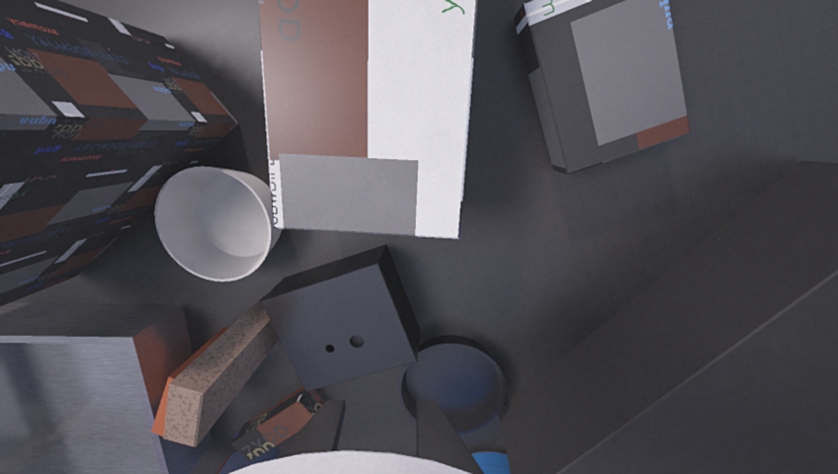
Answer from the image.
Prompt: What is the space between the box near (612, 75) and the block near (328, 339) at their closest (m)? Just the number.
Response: 0.10

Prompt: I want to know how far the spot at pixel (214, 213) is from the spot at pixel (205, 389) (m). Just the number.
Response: 0.10

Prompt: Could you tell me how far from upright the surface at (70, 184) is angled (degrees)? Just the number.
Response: 0

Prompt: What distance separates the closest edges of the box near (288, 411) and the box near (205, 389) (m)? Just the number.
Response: 0.04

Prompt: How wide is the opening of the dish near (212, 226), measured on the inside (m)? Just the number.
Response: 0.06

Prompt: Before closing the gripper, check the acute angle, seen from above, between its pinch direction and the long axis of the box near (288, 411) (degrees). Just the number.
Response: 37

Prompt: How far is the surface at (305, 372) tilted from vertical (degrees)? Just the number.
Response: 90

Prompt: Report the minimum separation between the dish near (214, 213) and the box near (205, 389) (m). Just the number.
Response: 0.02

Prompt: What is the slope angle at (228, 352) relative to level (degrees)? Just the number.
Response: 90

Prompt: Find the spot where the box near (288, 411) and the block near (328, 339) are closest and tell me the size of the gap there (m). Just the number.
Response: 0.02

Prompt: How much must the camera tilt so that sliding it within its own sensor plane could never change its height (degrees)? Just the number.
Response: 16

